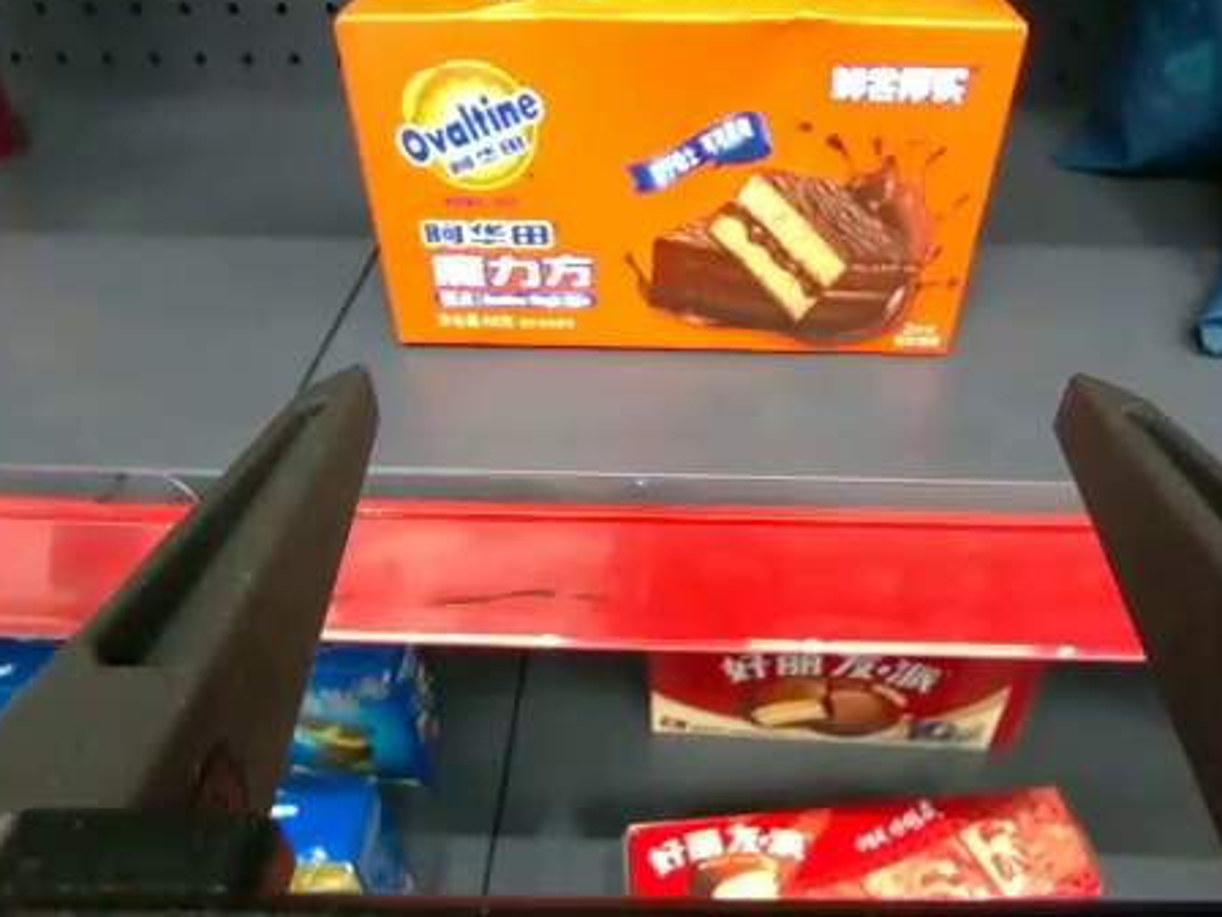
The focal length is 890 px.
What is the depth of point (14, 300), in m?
0.308
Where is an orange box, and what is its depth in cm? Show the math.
Pixel: (679, 159)
Edge pixels: (360, 157), (992, 168)
Apparent span = √((992 − 360)² + (168 − 157)²) = 632 px
Real span ≈ 17.0 cm
Distance = focal length × real span ÷ apparent span = 890 × 17.0 ÷ 632 = 23.9 cm
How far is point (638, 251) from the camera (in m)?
0.257
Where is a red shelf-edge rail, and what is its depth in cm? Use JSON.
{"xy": [654, 578], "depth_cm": 23.5}
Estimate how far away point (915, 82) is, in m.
0.224
